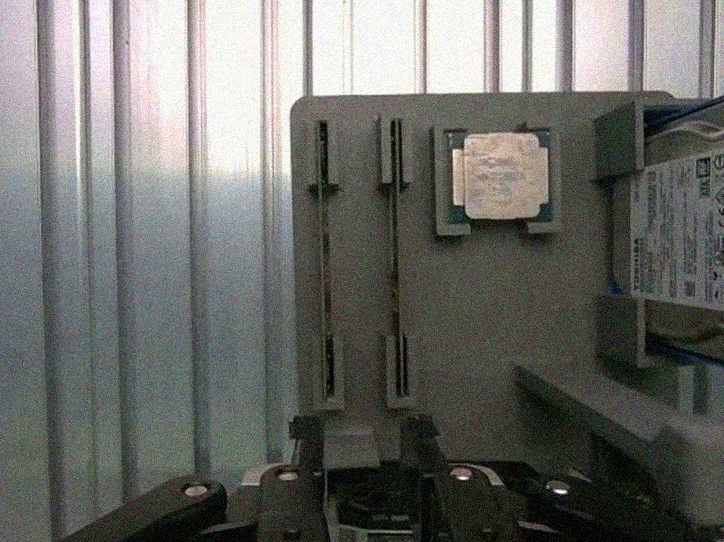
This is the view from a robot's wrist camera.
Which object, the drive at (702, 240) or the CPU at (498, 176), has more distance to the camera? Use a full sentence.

Between the CPU at (498, 176) and the drive at (702, 240), the one that lies farther from the camera is the CPU.

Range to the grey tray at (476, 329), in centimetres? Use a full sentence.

The distance from the camera to the grey tray at (476, 329) is 29.0cm.

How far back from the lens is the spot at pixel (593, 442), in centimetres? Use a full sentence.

As far as I can tell, the spot at pixel (593, 442) is 29.6cm from the camera.

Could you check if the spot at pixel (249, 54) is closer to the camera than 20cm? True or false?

false

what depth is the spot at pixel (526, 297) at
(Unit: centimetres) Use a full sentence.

Measured from the camera, the spot at pixel (526, 297) is 29.1cm away.

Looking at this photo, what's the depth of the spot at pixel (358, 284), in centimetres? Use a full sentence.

The spot at pixel (358, 284) lies at roughly 28.4cm from the camera.

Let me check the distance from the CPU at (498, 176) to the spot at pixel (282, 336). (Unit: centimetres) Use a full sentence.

In the real scene, the CPU at (498, 176) and the spot at pixel (282, 336) are separated by 13.9cm, point to point.

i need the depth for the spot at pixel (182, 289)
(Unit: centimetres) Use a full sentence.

From the lens, the spot at pixel (182, 289) is about 28.5cm away.

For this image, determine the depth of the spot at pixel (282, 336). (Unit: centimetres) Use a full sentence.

Measured from the camera, the spot at pixel (282, 336) is 29.0cm away.

